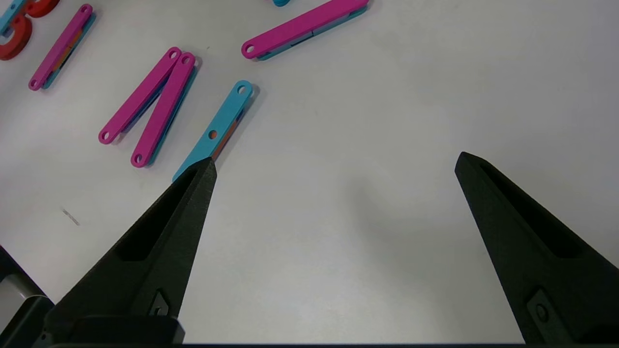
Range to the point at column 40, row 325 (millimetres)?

Looks like 376 millimetres.

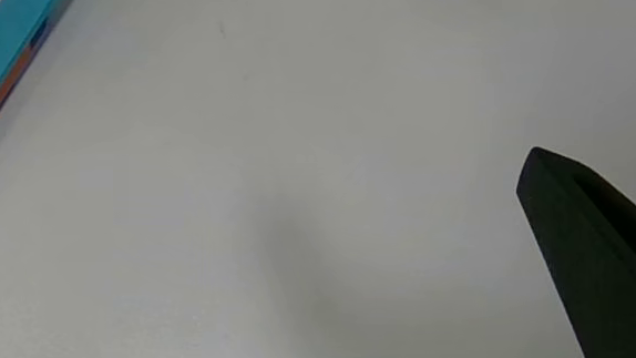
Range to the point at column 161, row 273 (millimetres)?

Looks like 244 millimetres.

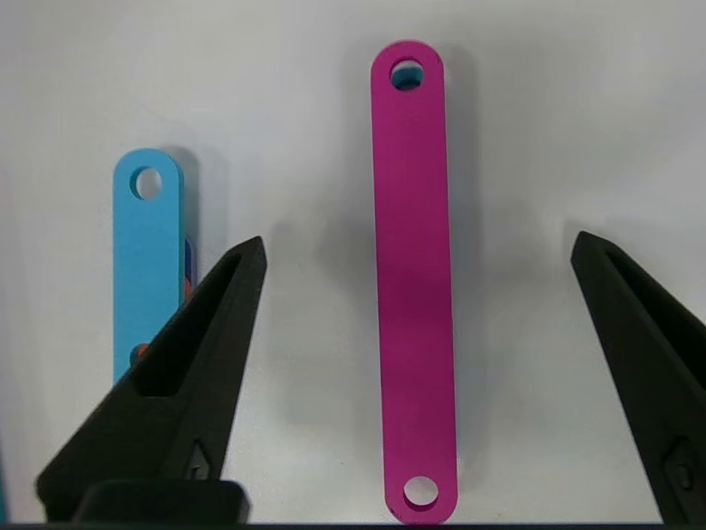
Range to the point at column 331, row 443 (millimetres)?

Looks like 141 millimetres.

